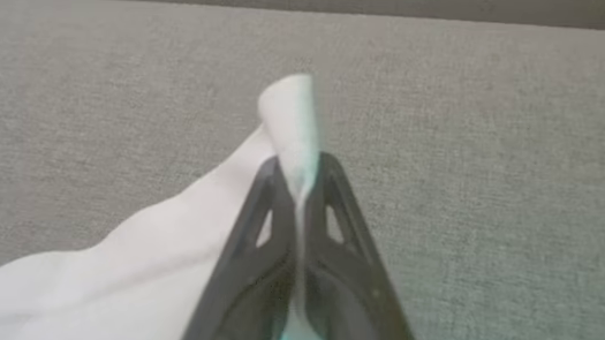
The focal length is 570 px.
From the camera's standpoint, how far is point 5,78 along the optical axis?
23.7 centimetres

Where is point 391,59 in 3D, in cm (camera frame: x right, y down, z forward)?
(3.5, -4.4, 22.2)

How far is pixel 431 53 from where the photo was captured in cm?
22.2

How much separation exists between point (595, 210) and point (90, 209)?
0.158m

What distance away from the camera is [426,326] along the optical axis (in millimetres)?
152

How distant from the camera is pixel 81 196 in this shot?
7.55 inches

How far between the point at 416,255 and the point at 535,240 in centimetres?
3.4

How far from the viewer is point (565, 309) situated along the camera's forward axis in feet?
0.499

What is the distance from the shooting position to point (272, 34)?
23.9 cm

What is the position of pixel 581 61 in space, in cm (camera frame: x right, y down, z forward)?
(10.6, -4.1, 21.3)

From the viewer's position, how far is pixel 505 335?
14.9 cm

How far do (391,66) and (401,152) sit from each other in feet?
0.149

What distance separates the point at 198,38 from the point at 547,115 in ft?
0.469

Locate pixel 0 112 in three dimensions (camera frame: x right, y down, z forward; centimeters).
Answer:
(-12.1, -2.3, 22.4)

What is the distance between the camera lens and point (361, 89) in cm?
21.1

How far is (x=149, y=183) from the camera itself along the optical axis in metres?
0.192
